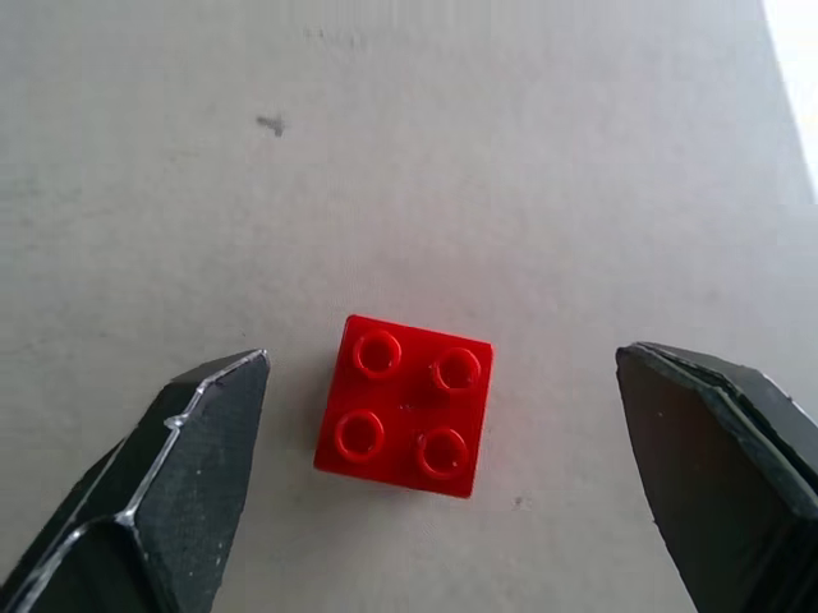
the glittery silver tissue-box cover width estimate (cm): can't see any glittery silver tissue-box cover
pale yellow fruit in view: false
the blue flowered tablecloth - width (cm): not found
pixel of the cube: (410, 404)
